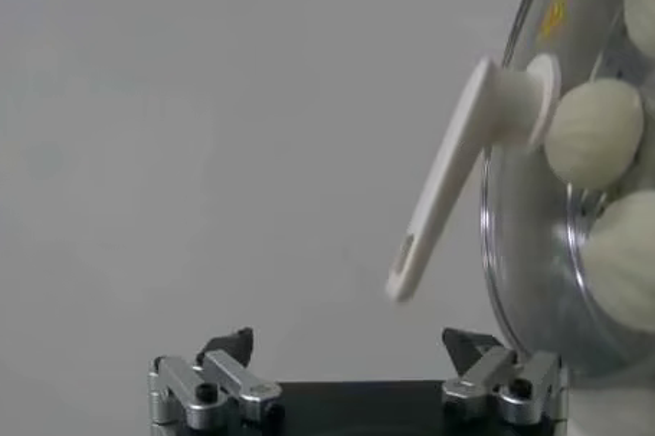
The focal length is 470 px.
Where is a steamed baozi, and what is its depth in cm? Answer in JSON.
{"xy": [654, 248], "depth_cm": 24.3}
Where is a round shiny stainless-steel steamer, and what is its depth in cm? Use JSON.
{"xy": [539, 215], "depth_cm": 37.9}
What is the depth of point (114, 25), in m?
0.546
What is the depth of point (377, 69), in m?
0.551
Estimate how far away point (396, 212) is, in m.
0.549
